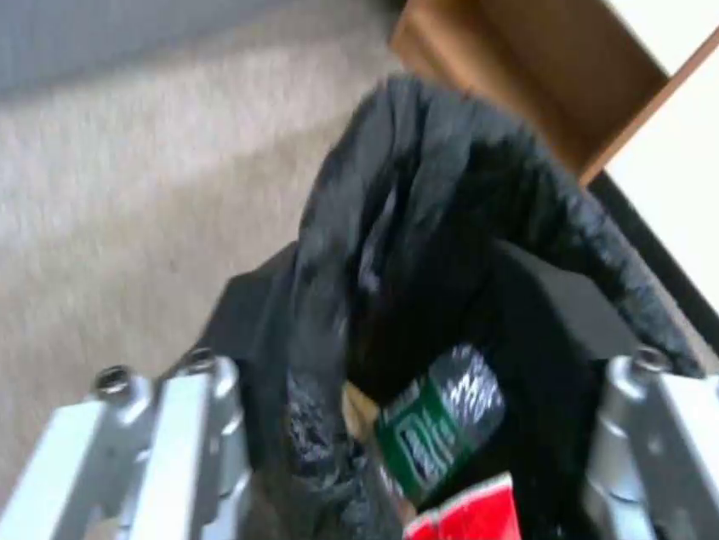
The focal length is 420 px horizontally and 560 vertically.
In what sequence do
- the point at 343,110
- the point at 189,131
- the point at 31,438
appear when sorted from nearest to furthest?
1. the point at 31,438
2. the point at 189,131
3. the point at 343,110

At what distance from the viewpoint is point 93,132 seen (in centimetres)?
45.2

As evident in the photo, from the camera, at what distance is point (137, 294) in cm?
40.0

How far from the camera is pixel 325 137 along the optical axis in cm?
63.1

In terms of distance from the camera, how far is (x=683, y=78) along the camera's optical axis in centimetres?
55.6

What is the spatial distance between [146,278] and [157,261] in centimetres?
1.9

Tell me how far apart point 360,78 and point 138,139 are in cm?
39.8

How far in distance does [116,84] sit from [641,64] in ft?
3.03

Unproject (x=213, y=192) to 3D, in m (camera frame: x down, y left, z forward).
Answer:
(-0.069, 0.172, 0.493)

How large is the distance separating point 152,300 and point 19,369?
0.354ft

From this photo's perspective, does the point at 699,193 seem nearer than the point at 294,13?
No

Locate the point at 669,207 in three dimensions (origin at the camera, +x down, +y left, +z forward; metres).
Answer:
(-0.102, -0.674, 0.893)

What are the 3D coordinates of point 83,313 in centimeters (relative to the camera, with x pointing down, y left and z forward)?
(2.9, 24.5, 37.1)

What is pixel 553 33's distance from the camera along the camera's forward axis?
2.942 ft

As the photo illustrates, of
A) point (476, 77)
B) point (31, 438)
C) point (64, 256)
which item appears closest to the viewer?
point (31, 438)

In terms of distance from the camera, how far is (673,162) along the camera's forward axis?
2.832 ft

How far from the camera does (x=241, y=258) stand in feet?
1.54

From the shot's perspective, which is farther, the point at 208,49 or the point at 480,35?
the point at 480,35

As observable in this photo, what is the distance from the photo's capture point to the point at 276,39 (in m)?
0.68

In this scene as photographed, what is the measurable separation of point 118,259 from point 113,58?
0.602 ft

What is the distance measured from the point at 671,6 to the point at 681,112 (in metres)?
0.38

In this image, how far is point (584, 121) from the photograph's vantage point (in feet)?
2.96

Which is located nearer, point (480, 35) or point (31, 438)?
point (31, 438)
